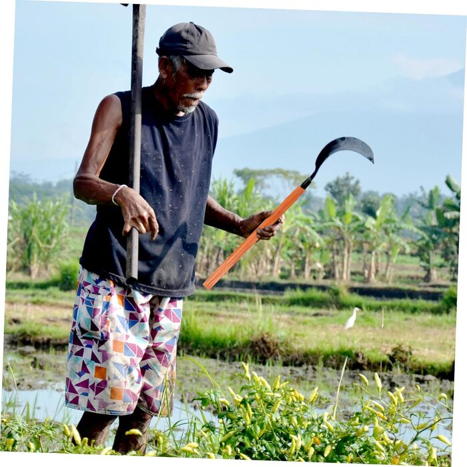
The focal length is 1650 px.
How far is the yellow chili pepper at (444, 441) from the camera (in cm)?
576.4
